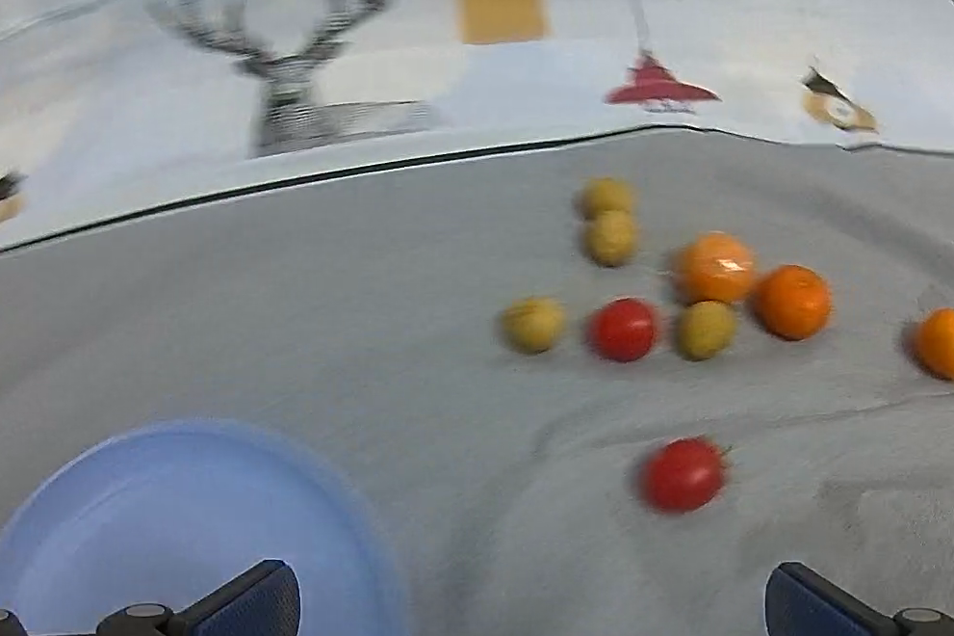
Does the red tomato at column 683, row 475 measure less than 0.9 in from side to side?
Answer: no
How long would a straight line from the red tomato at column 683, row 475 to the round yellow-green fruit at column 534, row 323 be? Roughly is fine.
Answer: 10 cm
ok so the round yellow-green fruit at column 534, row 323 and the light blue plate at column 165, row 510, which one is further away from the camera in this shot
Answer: the round yellow-green fruit
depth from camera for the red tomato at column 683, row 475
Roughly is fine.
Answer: 29 cm
